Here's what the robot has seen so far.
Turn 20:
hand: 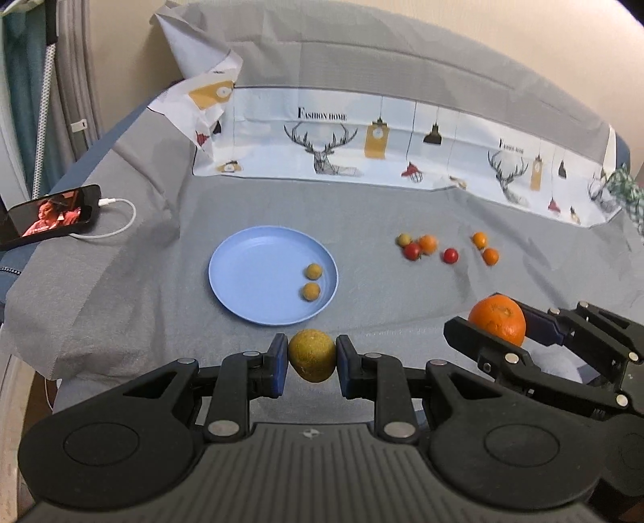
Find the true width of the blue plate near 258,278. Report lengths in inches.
7.7 inches

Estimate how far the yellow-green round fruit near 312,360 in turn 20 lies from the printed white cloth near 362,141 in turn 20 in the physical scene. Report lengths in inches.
28.6 inches

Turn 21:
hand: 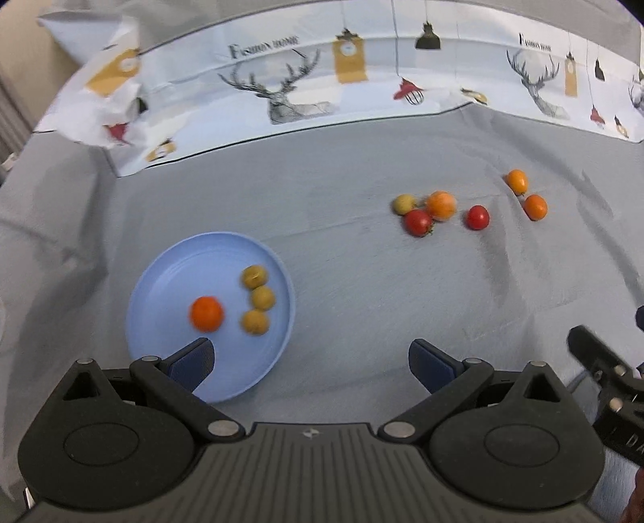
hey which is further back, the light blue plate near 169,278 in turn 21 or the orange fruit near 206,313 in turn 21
The light blue plate

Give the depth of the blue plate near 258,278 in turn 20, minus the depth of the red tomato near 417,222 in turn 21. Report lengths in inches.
4.6 inches

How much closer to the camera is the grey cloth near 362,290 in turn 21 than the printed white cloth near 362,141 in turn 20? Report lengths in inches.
16.5 inches

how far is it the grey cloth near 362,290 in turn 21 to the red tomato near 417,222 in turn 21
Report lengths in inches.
4.1 inches

